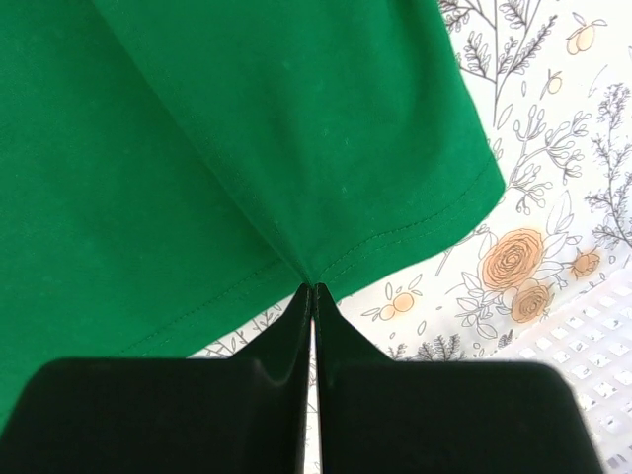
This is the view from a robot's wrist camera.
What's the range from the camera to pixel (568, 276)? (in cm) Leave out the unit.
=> 22.9
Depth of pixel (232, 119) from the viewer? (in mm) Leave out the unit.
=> 139
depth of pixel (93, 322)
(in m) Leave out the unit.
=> 0.160
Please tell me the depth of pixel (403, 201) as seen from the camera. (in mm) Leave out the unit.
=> 174
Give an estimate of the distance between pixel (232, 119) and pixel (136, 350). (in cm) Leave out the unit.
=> 10.9
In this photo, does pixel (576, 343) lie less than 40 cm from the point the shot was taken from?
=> yes
